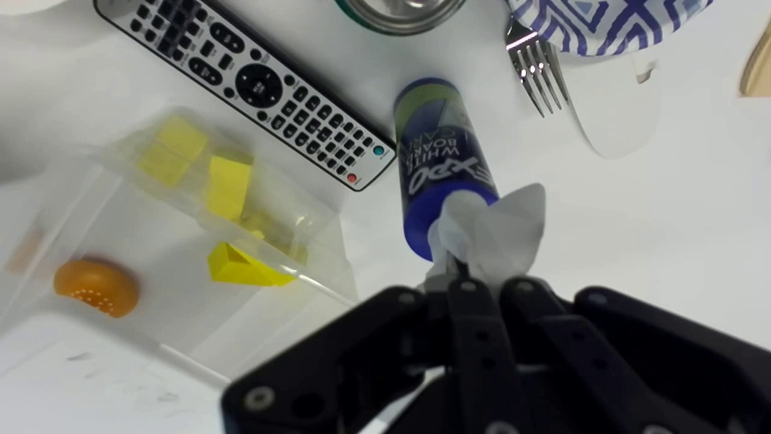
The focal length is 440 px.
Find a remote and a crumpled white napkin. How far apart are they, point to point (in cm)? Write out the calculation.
Remote: pixel (259, 90), depth ~ 28.6 cm
Crumpled white napkin: pixel (509, 231), depth ~ 15.5 cm
Offset across the image ~ 15.3 cm
Depth offset = 28.6 - 15.5 = 13.1 cm
Distance = sqrt(offset across the image**2 + depth offset**2) = sqrt(15.3**2 + 13.1**2) = 20.1 cm
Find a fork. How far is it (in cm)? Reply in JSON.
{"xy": [538, 72], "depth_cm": 29.8}
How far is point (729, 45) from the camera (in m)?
0.299
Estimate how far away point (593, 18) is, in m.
0.266
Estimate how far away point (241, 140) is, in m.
0.332
